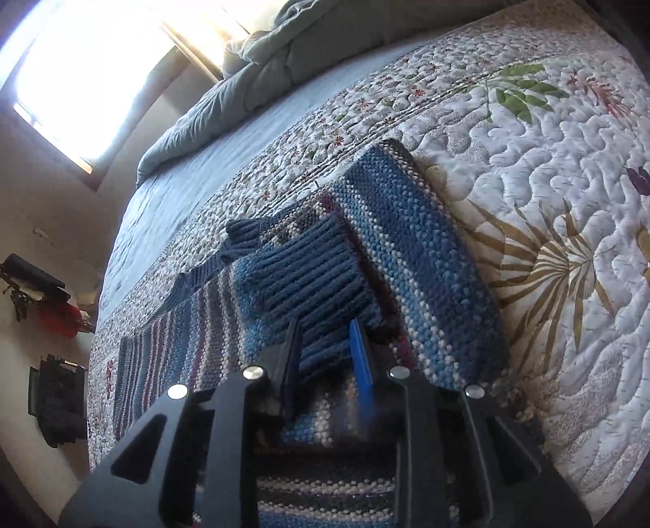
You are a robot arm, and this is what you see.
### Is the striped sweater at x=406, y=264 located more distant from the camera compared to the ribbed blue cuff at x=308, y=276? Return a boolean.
False

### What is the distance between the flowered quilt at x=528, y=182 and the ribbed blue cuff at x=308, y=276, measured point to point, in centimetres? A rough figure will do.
15cm.

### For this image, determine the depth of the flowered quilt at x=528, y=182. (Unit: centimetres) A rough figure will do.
11cm.

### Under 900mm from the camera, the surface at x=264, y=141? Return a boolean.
True

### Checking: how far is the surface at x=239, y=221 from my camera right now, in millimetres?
246mm.

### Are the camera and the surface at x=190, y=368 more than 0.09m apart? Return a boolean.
True

